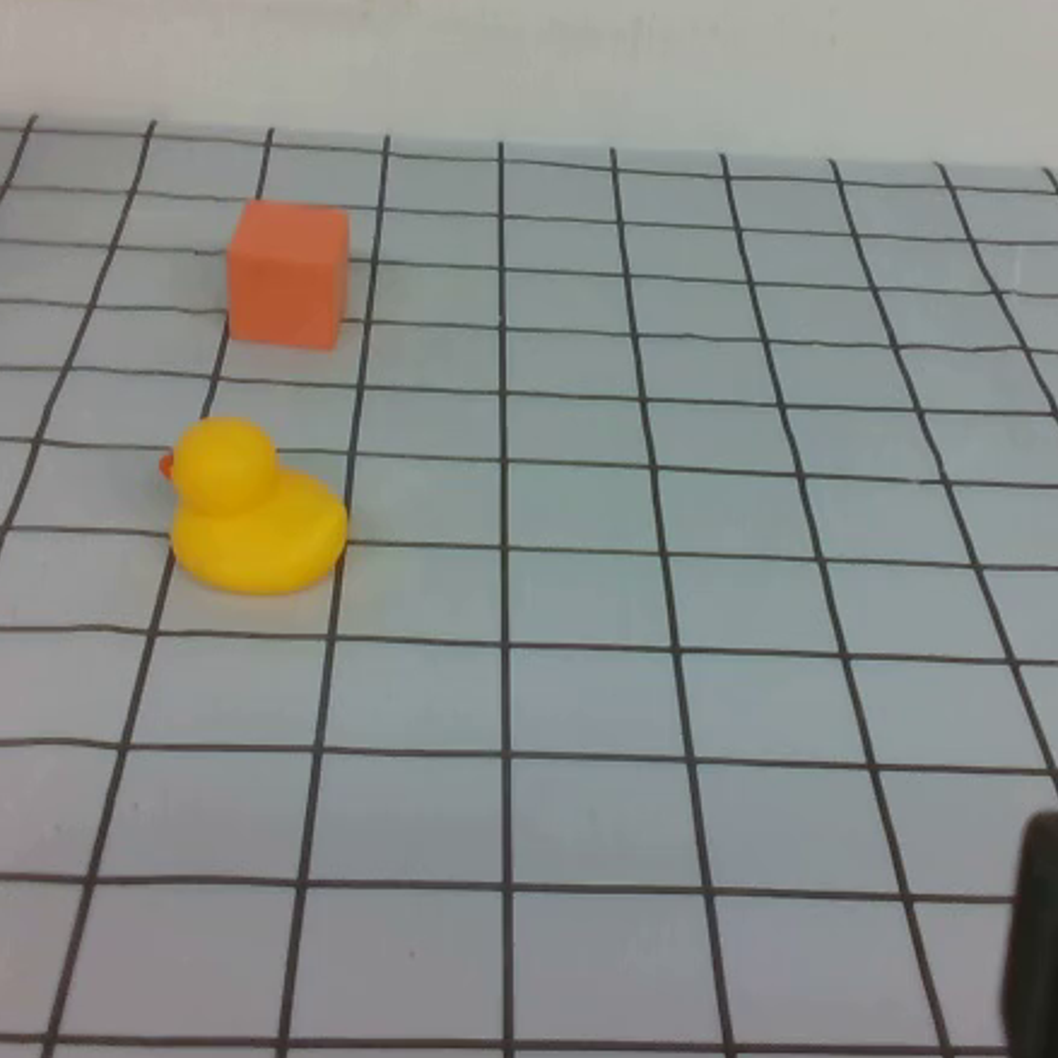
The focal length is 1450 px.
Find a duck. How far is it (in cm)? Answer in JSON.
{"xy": [256, 524], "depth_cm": 38.6}
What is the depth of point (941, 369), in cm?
50.2
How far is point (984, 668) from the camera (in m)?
0.40
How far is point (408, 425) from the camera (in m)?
0.45
